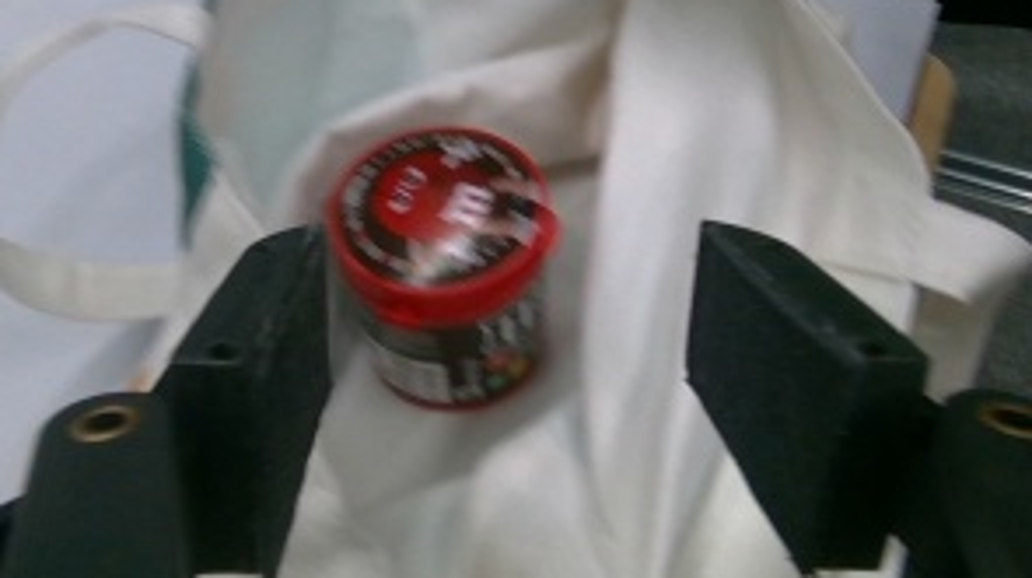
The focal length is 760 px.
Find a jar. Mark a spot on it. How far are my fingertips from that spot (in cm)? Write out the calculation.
Where the fingertips would meet: at (499, 288), depth ≈ 11.4 cm
Jar: at (446, 267), depth ≈ 20.6 cm
Ahead = object depth - fingertip depth = 20.6 - 11.4 = 9.2 cm
Right of the fingertips ≈ -0.6 cm
Down from the fingertips ≈ 0.1 cm
Total distance = sqrt(ahead^2 + right^2 + down^2) = sqrt(9.2^2 + (-0.6)^2 + 0.1^2) = 9.2 cm
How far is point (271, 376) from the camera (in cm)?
7.6
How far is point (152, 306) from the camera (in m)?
0.287
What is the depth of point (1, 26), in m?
0.434
